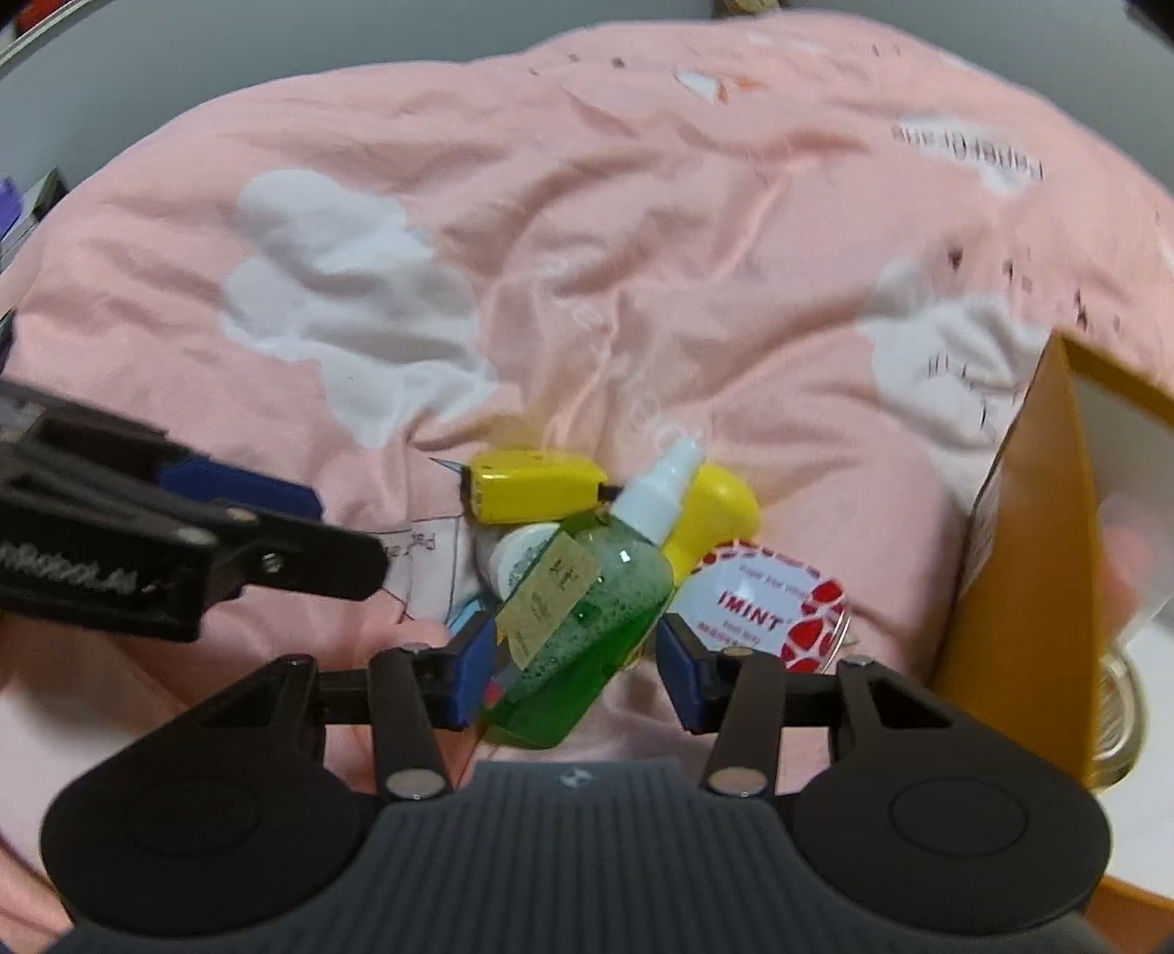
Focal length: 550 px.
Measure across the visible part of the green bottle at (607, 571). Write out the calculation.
Real span ~ 12.2 cm
Edge pixels: (494, 734), (697, 445)
Apparent span = sqrt((697 - 494)**2 + (734 - 445)**2) = 353 px
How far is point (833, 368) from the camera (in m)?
0.238
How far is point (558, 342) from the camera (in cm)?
24.5
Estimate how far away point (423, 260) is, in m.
0.229
